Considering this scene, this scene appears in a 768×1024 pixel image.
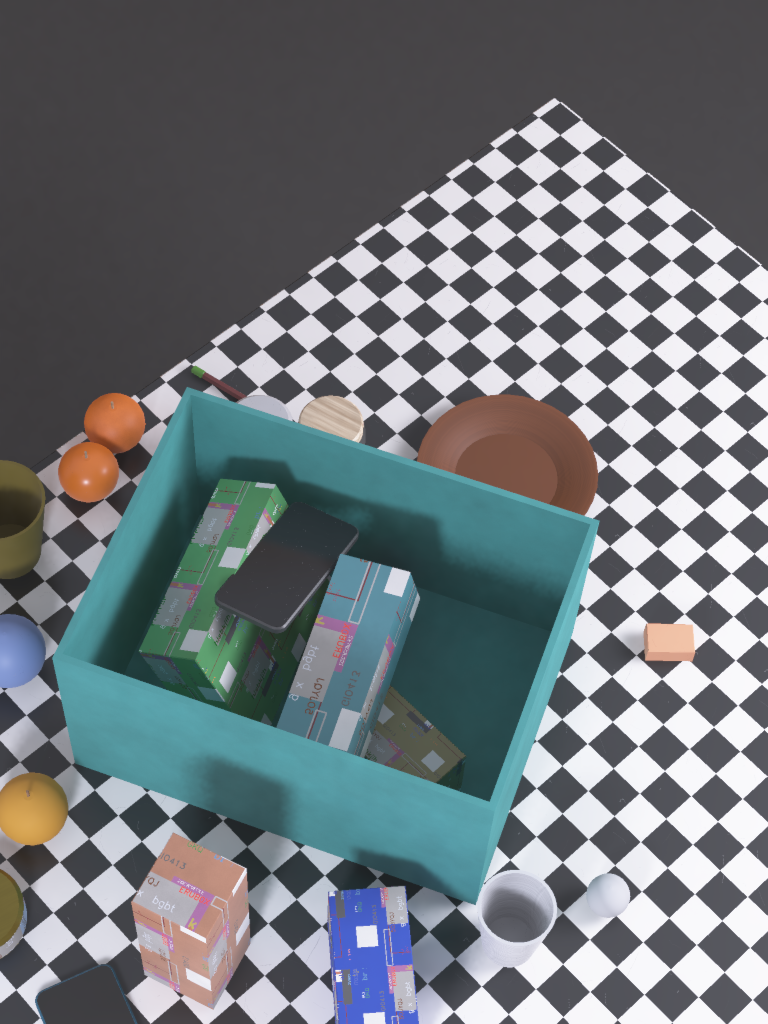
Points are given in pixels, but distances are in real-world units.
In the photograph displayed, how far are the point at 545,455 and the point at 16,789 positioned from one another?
0.65 m

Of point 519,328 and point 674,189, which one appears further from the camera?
point 674,189

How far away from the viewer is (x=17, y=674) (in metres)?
2.02

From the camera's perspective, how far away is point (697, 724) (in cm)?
207.1

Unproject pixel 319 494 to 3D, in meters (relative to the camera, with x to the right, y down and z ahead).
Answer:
(-0.062, -0.017, 2.051)

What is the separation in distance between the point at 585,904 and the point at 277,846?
0.29 metres

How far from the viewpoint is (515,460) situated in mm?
2214

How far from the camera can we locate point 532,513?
6.381 feet

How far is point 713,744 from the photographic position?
2.06 m

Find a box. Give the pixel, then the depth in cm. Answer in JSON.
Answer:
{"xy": [214, 636], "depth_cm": 192.1}

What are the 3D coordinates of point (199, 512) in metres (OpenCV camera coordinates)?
(-0.186, 0.001, 2.164)

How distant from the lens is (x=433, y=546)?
2.06 metres

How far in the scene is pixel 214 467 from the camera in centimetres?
207.9

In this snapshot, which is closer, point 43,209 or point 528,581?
point 528,581

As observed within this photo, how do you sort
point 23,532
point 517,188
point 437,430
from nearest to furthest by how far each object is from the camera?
point 23,532 < point 437,430 < point 517,188

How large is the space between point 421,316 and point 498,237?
139 mm

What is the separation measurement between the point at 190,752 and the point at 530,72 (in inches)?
70.13

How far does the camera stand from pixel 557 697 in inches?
81.93
